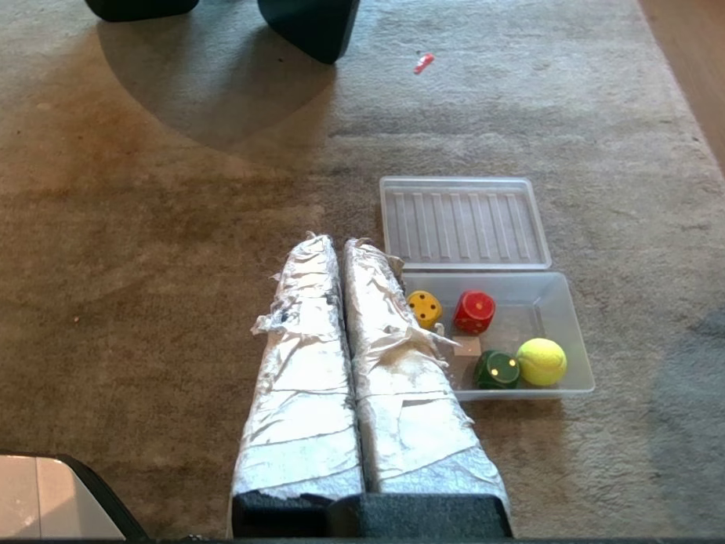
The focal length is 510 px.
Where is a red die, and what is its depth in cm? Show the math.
Position in the image: (475, 308)
Endpoints: (468, 333), (480, 291)
Size in the image = sqrt((480 - 468)**2 + (333 - 291)**2) = 44 px
True size ~ 6.5 cm
Depth = focal length * true size / size in the image = 510 * 6.5 / 44 = 75.3 cm
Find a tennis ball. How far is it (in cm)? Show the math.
Position in the image: (541, 357)
Endpoints: (536, 338), (548, 385)
Size in the image = sqrt((548 - 536)**2 + (385 - 338)**2) = 49 px
True size ~ 6.6 cm
Depth = focal length * true size / size in the image = 510 * 6.6 / 49 = 68.7 cm
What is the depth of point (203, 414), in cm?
73.4
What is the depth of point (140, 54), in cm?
108.0
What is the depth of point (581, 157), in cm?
95.2
